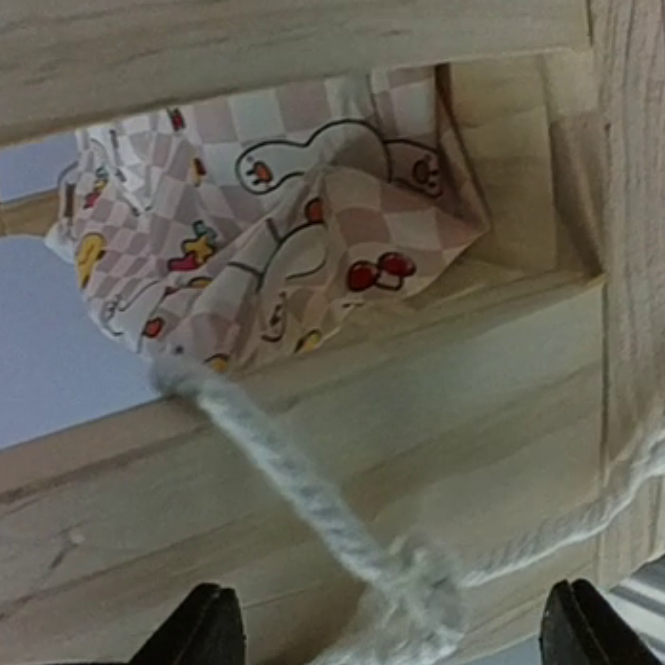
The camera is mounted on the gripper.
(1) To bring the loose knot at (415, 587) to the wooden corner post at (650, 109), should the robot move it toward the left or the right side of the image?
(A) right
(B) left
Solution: (A)
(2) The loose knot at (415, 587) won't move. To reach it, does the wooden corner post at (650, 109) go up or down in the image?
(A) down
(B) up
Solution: (A)
